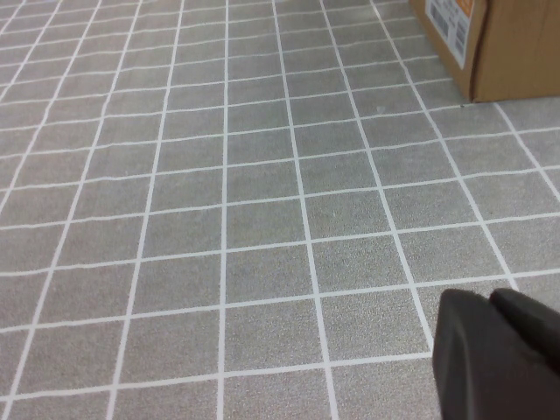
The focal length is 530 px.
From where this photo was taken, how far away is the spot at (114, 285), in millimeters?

It's 292 mm away.

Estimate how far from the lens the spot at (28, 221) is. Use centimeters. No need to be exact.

It's about 34 cm away.

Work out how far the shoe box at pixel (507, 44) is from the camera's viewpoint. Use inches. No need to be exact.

Maybe 14 in.

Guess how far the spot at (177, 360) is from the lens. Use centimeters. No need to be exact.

Its depth is about 25 cm.

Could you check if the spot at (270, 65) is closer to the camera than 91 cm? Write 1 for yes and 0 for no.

1

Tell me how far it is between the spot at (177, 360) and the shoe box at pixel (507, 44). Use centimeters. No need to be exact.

About 29 cm.

